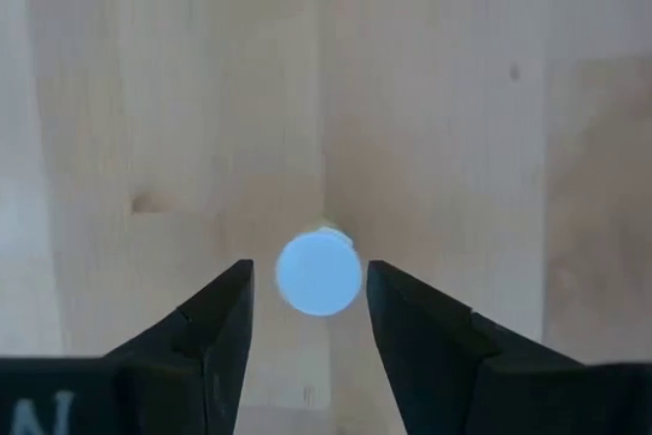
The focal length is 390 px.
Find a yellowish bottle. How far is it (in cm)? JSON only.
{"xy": [319, 272], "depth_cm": 11.7}
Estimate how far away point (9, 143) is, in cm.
19.8
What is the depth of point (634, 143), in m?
0.16
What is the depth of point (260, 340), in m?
0.19
